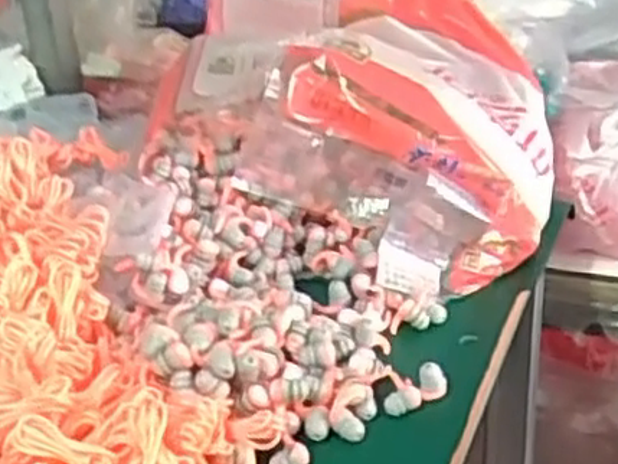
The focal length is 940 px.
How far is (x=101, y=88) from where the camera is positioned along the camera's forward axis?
0.911 m

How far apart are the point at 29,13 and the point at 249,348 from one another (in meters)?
0.494

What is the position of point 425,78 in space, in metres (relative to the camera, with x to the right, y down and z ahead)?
(0.080, -0.105, 0.639)

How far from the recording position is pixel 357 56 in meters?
0.624

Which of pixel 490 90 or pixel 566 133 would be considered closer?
pixel 490 90

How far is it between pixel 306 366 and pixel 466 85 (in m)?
0.272

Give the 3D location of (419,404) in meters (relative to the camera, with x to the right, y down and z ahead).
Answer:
(0.060, 0.093, 0.503)

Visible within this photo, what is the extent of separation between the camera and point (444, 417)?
0.507 metres

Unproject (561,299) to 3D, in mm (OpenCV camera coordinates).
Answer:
(215, 57, 789)

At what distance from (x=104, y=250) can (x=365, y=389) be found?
183mm

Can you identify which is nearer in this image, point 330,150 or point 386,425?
point 386,425

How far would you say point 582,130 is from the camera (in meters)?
0.770

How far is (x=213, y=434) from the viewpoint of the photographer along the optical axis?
0.442m

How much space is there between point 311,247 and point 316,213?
0.095 ft

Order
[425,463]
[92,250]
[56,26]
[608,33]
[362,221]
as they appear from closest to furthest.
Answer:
[425,463]
[92,250]
[362,221]
[56,26]
[608,33]

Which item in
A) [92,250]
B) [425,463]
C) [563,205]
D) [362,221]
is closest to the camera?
[425,463]

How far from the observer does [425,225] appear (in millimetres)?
592

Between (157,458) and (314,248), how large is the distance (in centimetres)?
24.7

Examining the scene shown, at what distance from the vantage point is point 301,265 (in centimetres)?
63.1

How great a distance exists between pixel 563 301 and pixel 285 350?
0.356 meters

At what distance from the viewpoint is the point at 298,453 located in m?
0.468

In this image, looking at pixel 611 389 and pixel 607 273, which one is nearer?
pixel 607 273

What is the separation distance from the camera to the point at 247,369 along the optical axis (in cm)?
48.2
